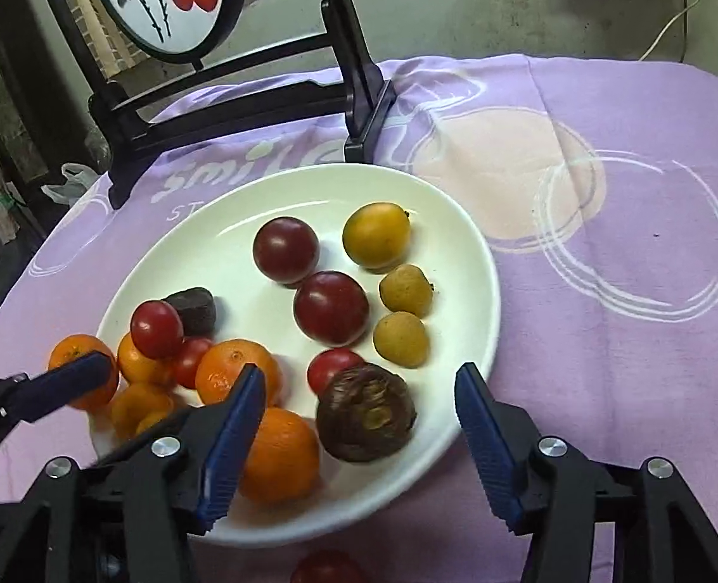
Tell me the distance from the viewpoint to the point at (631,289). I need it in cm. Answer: 17.7 centimetres.
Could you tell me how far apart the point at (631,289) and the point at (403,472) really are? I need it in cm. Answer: 15.5 centimetres.
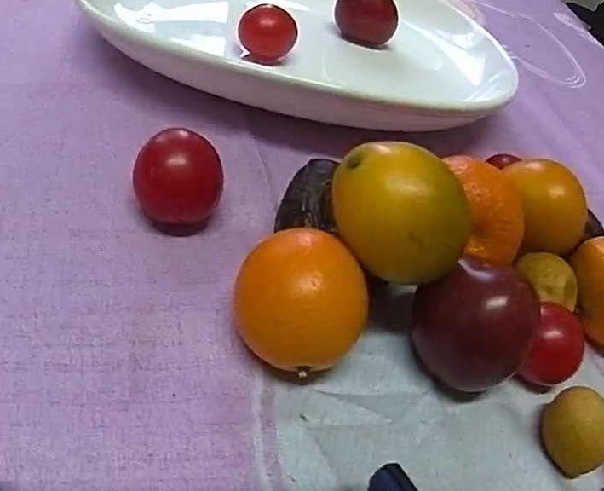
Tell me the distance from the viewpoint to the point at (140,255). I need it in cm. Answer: 16.5 centimetres.
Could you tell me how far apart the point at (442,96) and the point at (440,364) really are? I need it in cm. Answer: 18.7 centimetres.
